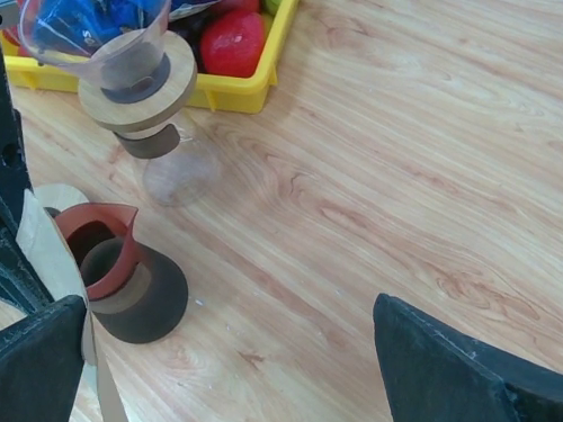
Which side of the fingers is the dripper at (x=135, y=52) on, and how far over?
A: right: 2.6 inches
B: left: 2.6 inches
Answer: B
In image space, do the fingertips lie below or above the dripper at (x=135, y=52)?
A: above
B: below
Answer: B
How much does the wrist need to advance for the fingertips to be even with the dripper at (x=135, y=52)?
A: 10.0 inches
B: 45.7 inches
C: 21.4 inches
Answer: A
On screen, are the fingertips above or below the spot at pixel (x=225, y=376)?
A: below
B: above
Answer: B
